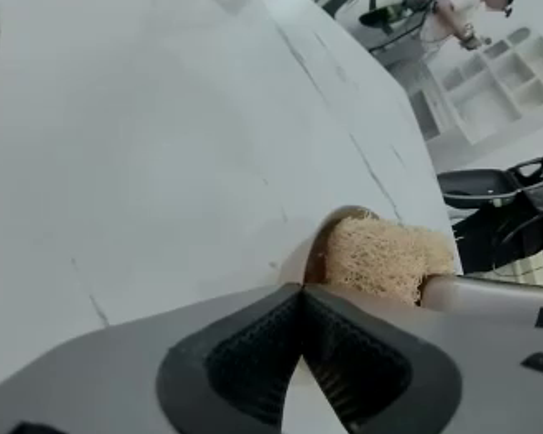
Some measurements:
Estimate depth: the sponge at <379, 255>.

5.0 in

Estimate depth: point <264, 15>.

10.1 in

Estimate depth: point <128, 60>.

5.4 in

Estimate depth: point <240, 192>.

6.7 in

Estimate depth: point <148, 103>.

5.6 in

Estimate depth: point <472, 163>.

69.5 in

